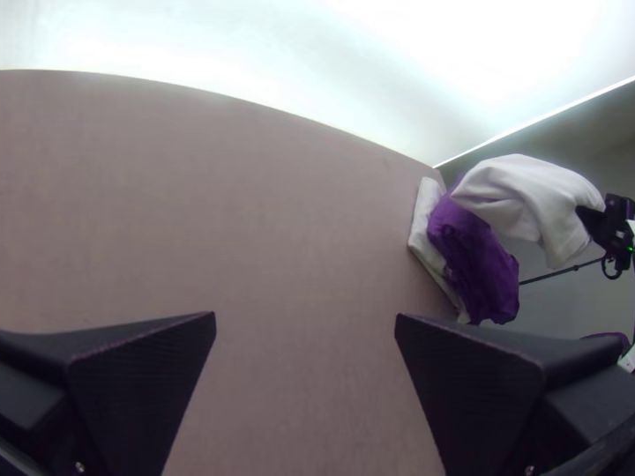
farther from viewpoint the surface at (437,40) vs the surface at (145,32)	the surface at (437,40)
farther from viewpoint the surface at (223,237) vs the surface at (282,249)	the surface at (282,249)
farther from viewpoint the surface at (302,107) vs the surface at (542,275)	the surface at (542,275)
